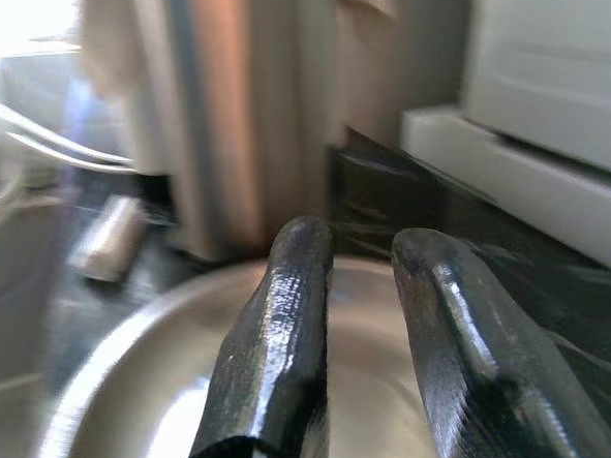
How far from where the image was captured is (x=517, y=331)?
6.1cm

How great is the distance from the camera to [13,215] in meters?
0.38

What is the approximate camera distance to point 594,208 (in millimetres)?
312

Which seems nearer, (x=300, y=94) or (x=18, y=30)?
(x=300, y=94)

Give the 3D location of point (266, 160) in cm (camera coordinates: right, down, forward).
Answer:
(-2.5, -4.5, 27.5)

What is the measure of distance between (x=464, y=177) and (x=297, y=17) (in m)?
0.27

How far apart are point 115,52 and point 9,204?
6.24 inches

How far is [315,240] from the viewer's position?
8.5 cm

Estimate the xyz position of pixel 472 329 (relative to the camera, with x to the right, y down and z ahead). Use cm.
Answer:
(2.5, 1.5, 6.1)

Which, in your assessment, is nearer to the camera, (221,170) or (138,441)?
(138,441)

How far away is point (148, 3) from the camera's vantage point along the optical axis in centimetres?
22.3

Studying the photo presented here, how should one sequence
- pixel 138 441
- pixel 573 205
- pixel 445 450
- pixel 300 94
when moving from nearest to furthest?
pixel 445 450
pixel 138 441
pixel 300 94
pixel 573 205

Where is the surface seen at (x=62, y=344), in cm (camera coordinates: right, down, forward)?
(-13.4, 6.4, 22.9)

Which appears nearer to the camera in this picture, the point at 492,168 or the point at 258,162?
the point at 258,162

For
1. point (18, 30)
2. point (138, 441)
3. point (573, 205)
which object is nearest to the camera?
point (138, 441)

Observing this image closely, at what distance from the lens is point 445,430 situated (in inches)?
2.61

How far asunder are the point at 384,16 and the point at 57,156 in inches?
12.69

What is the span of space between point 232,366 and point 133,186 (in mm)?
368

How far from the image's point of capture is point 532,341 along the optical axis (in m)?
0.06

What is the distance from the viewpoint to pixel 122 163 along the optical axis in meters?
0.42

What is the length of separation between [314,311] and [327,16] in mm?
233

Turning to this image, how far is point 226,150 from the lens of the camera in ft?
0.88

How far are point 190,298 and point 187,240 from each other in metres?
0.10
